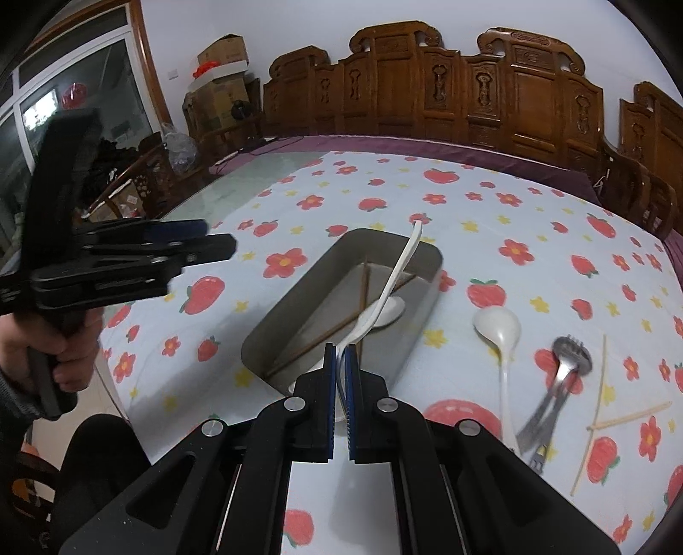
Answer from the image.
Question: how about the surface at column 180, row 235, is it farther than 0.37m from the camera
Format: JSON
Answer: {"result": false}

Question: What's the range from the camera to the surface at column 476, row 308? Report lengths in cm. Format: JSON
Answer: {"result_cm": 26.4}

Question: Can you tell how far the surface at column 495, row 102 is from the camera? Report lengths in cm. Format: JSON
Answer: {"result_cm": 79.4}

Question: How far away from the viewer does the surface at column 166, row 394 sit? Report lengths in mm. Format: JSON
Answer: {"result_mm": 248}

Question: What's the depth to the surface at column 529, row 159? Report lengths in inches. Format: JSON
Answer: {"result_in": 31.7}

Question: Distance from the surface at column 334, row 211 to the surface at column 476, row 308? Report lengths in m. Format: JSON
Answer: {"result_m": 0.301}

